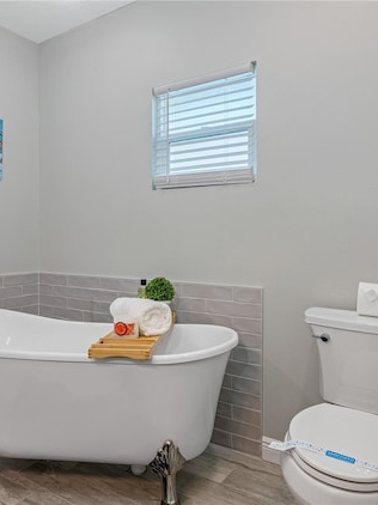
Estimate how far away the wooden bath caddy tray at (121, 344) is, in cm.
155.9
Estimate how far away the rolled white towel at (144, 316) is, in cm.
191.2
